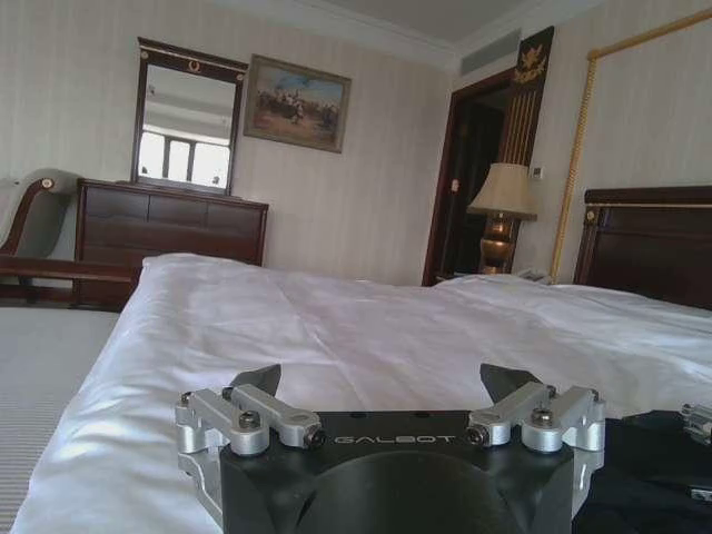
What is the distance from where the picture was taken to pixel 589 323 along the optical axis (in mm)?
1240

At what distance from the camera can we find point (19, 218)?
2366 mm

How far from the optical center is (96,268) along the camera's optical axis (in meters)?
1.461

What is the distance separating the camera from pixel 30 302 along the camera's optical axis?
117.02 inches

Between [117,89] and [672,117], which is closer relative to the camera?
[672,117]

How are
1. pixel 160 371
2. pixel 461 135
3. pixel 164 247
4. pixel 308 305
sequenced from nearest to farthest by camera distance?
pixel 160 371
pixel 308 305
pixel 164 247
pixel 461 135

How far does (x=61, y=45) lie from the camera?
115.18 inches

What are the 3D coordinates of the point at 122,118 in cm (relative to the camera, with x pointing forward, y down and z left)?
(311.2, -110.7, 168.4)

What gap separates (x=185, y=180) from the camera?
328.6 centimetres

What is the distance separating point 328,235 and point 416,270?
3.030ft

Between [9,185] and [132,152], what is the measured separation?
2.515 feet

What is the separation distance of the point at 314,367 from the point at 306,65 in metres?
3.413

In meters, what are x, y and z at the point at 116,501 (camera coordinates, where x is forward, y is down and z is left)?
(0.303, 0.159, 0.169)

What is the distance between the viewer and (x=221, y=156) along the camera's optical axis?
334.6 cm

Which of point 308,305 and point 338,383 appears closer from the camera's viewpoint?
point 338,383

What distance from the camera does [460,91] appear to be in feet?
12.456

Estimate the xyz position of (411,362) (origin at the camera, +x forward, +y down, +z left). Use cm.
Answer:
(72.9, 14.8, -8.8)

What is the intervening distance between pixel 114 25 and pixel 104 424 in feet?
11.497

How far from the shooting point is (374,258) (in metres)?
3.955

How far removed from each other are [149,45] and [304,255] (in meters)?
1.884

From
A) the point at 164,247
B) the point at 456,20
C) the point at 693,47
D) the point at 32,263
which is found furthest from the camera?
the point at 456,20

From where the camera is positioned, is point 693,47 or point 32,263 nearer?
point 32,263

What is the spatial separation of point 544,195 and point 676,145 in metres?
0.802
